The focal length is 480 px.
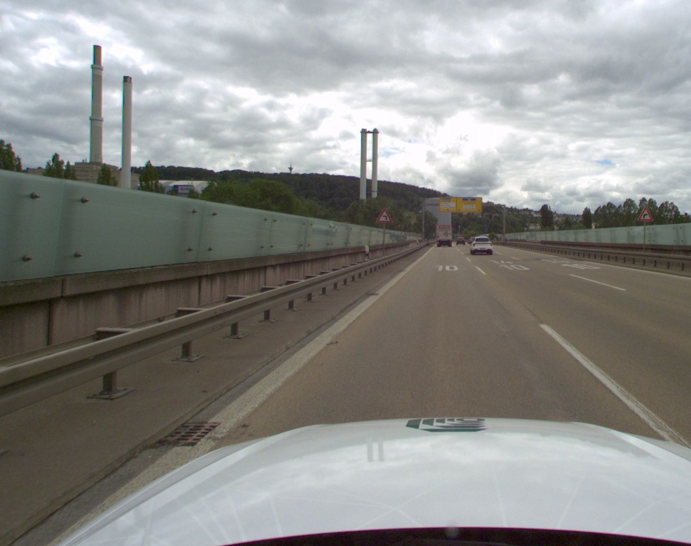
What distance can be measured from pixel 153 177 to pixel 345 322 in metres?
76.9

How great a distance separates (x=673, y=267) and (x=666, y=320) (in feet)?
48.1

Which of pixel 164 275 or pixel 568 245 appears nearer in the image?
pixel 164 275

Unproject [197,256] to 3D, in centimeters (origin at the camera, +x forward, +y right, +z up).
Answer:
(865, -234, 29)

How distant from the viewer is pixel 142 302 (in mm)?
7199

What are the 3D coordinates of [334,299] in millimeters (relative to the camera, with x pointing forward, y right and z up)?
(11958, -148, -612)

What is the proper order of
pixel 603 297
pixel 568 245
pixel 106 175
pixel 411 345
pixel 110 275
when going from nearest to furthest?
pixel 110 275 → pixel 411 345 → pixel 603 297 → pixel 568 245 → pixel 106 175

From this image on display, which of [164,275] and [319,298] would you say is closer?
[164,275]

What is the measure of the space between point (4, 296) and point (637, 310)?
9.93 m

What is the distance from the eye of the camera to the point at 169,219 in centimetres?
754

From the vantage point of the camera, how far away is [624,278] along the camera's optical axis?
15853 millimetres

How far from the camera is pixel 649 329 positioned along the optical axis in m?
7.15

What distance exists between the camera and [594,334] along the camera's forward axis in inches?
277

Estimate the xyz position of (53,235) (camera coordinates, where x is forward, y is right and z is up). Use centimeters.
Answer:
(562, -289, 41)

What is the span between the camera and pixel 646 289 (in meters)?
12.6

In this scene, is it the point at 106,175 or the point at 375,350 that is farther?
the point at 106,175

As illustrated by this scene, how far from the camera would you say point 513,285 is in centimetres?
1477

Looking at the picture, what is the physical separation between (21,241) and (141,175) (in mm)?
79016

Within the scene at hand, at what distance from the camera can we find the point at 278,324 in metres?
8.60

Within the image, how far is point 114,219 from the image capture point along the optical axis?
655 centimetres

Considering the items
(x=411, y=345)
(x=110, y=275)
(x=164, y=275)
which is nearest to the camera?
(x=110, y=275)

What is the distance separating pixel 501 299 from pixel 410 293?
2.98m

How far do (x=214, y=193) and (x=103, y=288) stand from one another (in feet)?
240
